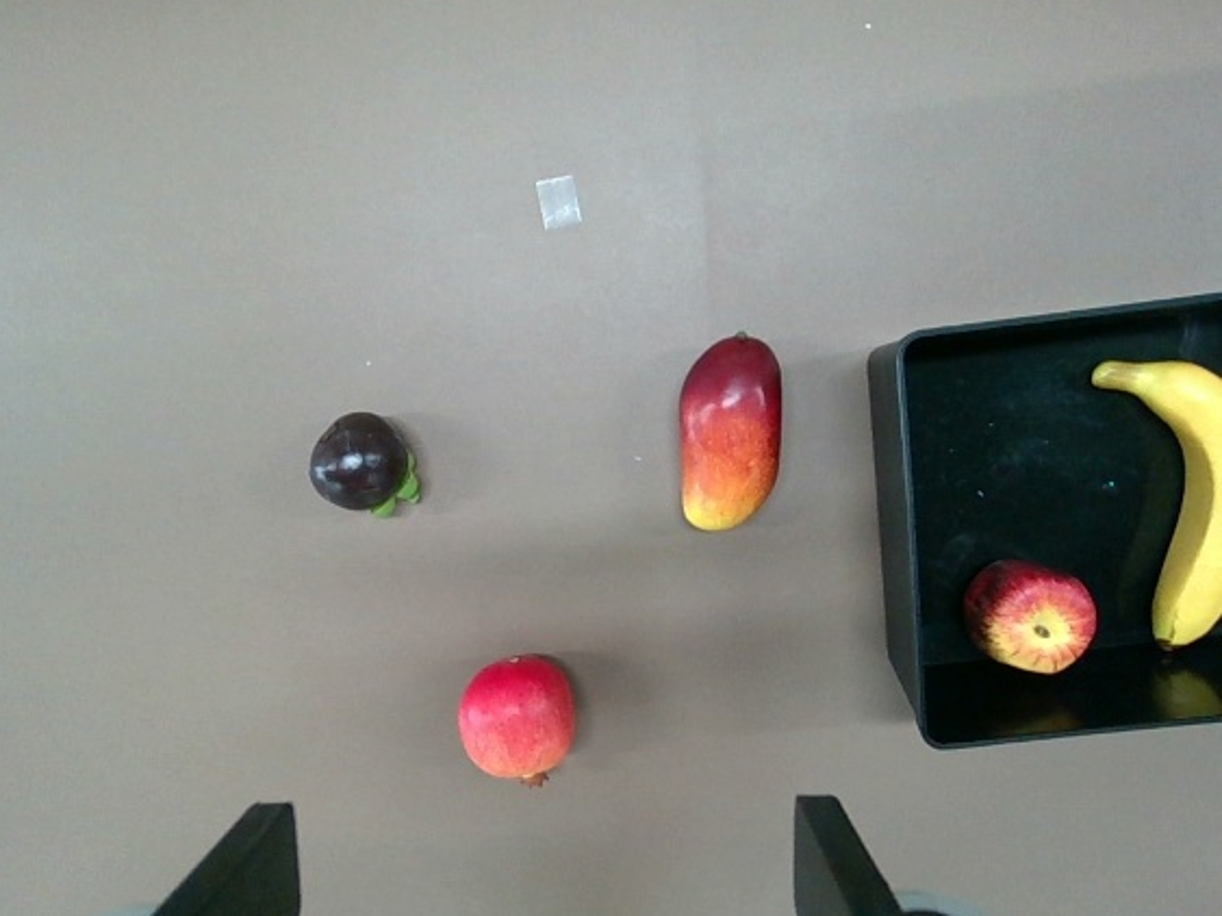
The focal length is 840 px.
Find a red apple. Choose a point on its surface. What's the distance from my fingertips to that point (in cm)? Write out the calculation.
Where the fingertips would meet: at (550, 818), depth ≈ 16.4 cm
Red apple: at (1027, 611), depth ≈ 51.4 cm
Forward = object depth − fingertip depth = 51.4 − 16.4 = 35.0 cm
Right of the fingertips ≈ 27.1 cm
Down from the fingertips ≈ 0.6 cm
Straight-line distance = √(forward² + right² + down²) = √(35.0² + 27.1² + 0.6²) = 44.3 cm
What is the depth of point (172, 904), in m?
0.117
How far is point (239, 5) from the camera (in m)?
0.520
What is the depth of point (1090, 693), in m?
0.515
